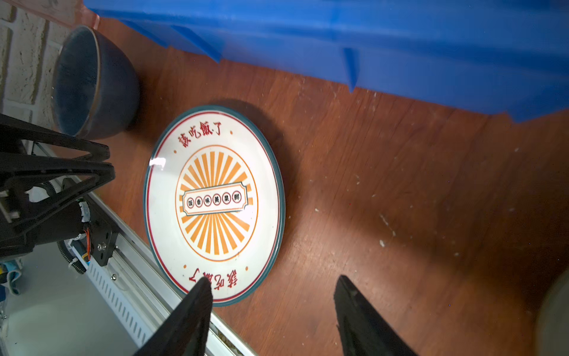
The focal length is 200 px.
- Question for the scene: gripper goes 13 inches ahead in its facing direction — is the dark blue bowl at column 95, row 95 still beyond it?
= no
- Is the plastic bin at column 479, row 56 positioned less than 3 inches from the arm's fingertips?
= no
- From the wrist cam's point of view, where is the dark blue bowl relative to the gripper's aim, horizontally and vertically (inches)? Use signs: + is right and down.
= [-8.1, -2.3]
- Would you say the lettered plate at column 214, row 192 is less than 10 inches from the gripper's fingertips?
= yes
